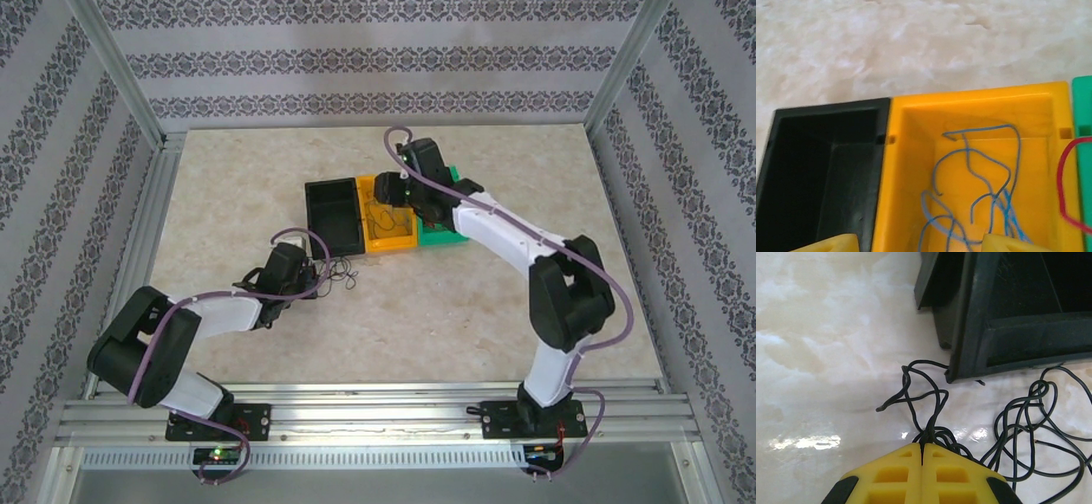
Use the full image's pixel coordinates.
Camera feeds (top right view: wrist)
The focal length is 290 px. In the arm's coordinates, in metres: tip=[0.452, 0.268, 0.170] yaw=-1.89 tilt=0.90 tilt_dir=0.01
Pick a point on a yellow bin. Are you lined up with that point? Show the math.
Yellow bin: at (976, 94)
Where the gripper would land, going straight down: (992, 251)
Offset right in the image ≈ 0.011 m (as if seen from straight overhead; perspective puts the point's pixel left of the landing spot)
Offset up in the image ≈ 0.098 m
Image right, in the arm's axes = (cos(yaw), sin(yaw)) = (cos(-1.89), sin(-1.89)) = (-0.314, -0.949)
Image up, in the arm's axes = (-sin(yaw), cos(yaw)) = (0.949, -0.314)
Move = offset right × image right + offset up × image up = 0.011 × (-0.314, -0.949) + 0.098 × (0.949, -0.314) = (0.090, -0.041) m
Target = tip + move = (0.452, 0.268) + (0.090, -0.041) = (0.542, 0.227) m
Length of the move = √(0.090² + (-0.041)²) = 0.099 m
Lined up (within 0.02 m)? 0.099 ≥ 0.02, so no
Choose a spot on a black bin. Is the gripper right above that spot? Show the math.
Black bin: at (802, 182)
Where the gripper would land, going straight down: (992, 251)
Offset right in the image ≈ -0.169 m
Offset up in the image ≈ 0.064 m
Image right, in the arm's axes = (cos(yaw), sin(yaw)) = (cos(-1.89), sin(-1.89)) = (-0.314, -0.949)
Image up, in the arm's axes = (-sin(yaw), cos(yaw)) = (0.949, -0.314)
Move = offset right × image right + offset up × image up = -0.169 × (-0.314, -0.949) + 0.064 × (0.949, -0.314) = (0.114, 0.140) m
Target = tip + move = (0.452, 0.268) + (0.114, 0.140) = (0.566, 0.408) m
Length of the move = √(0.114² + 0.140²) = 0.181 m
Lined up (within 0.02 m)? 0.181 ≥ 0.02, so no
